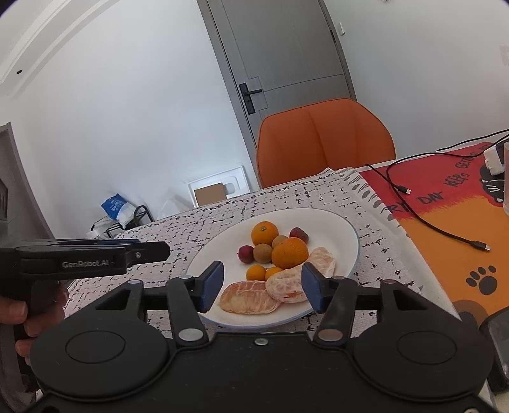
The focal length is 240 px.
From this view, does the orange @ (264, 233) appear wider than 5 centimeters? No.
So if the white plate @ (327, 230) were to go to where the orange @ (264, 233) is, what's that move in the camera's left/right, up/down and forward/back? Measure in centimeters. 8.0 centimeters left, 0.5 centimeters down and 2.3 centimeters forward.
